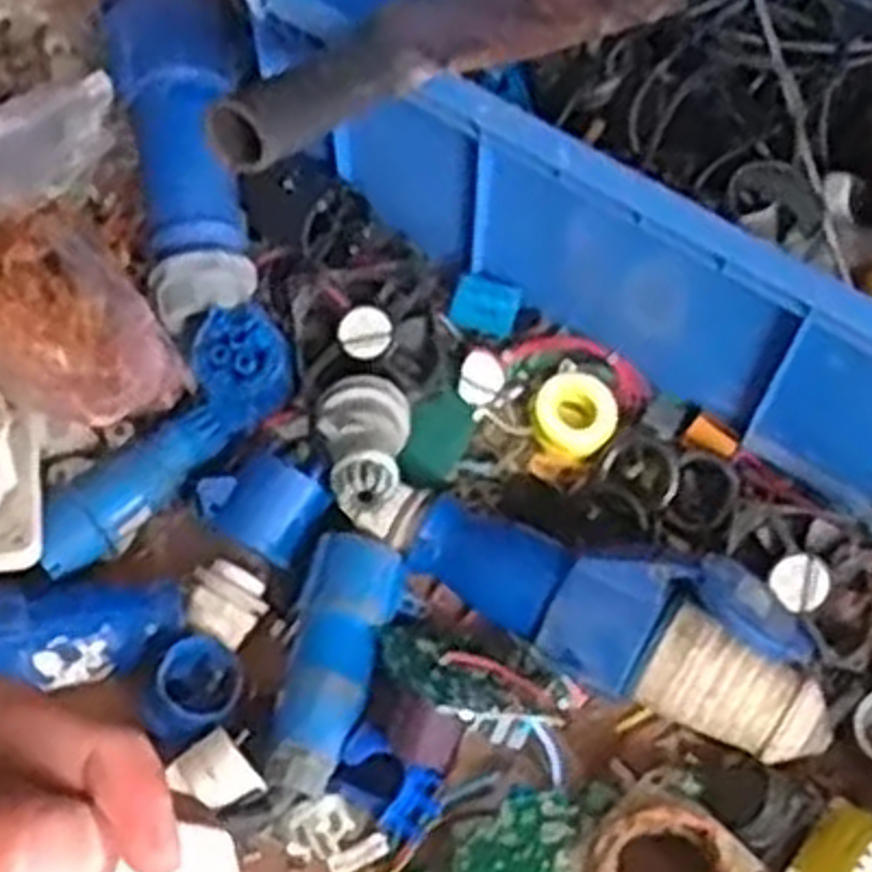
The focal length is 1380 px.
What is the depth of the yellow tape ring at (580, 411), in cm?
79.0
